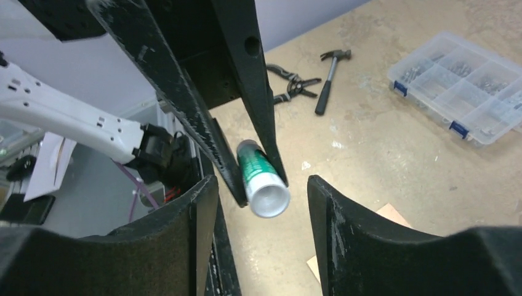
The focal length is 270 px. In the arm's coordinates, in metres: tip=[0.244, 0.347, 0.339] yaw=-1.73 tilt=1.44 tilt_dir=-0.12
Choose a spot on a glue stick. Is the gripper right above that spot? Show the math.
Glue stick: at (267, 191)
Going straight down, the gripper lands at: (262, 199)
Error right in the image ≈ 0.009 m
Error up in the image ≈ -0.006 m (as if seen from straight overhead; perspective puts the point's pixel above the landing spot)
Image right, in the arm's axes = (cos(yaw), sin(yaw)) = (cos(-1.73), sin(-1.73)) = (-0.159, -0.987)
Image up, in the arm's axes = (-sin(yaw), cos(yaw)) = (0.987, -0.159)
Move = error right × image right + error up × image up = 0.009 × (-0.159, -0.987) + (-0.006) × (0.987, -0.159) = (-0.007, -0.008) m
New position = tip + move = (0.244, 0.347) + (-0.007, -0.008) = (0.237, 0.339) m
Distance to move = √((-0.007)² + (-0.008)²) = 0.011 m
Lined up (within 0.02 m)? 0.011 < 0.02, so yes
